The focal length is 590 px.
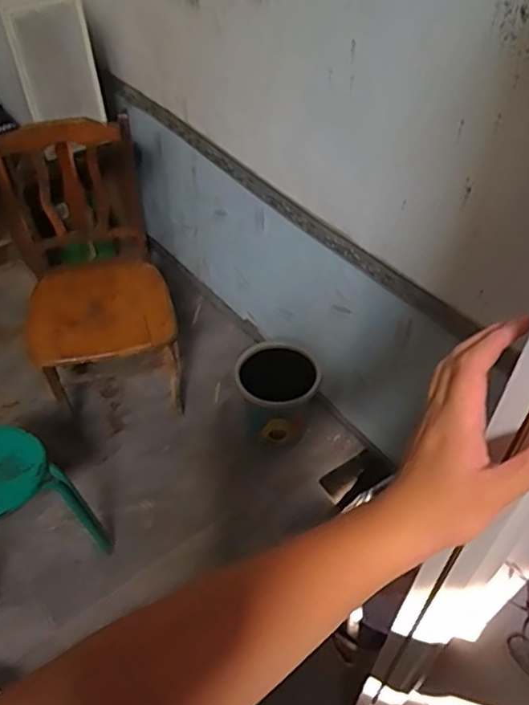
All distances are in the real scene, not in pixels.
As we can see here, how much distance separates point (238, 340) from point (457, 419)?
1736mm

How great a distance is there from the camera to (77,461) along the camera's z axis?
182.9cm

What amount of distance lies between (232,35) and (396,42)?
0.546 meters

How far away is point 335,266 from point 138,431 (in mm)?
821

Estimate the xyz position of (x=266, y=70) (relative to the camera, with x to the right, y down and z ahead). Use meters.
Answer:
(0.007, -0.690, 1.484)

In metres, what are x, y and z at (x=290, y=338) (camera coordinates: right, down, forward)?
(0.082, -0.043, 1.864)

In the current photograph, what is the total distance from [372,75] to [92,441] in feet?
4.284

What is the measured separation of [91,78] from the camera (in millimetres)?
1909

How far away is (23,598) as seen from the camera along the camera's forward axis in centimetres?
157.1

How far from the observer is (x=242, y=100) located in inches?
64.71

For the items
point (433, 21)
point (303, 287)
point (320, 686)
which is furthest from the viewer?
point (303, 287)

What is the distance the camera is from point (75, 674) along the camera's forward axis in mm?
356

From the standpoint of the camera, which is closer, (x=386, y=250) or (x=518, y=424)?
(x=518, y=424)

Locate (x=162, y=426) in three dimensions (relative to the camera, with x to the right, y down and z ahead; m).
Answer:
(-0.331, 0.243, 1.911)

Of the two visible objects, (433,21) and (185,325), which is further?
(185,325)

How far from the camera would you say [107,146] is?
1805 mm

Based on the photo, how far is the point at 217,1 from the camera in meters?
1.540

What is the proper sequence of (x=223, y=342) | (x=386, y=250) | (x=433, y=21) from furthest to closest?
1. (x=223, y=342)
2. (x=386, y=250)
3. (x=433, y=21)

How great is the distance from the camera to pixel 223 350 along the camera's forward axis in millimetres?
2103

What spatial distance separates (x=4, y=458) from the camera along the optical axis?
1.369 metres

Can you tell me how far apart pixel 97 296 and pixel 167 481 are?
59.5 centimetres

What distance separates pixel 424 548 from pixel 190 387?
5.484ft

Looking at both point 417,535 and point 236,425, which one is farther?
point 236,425
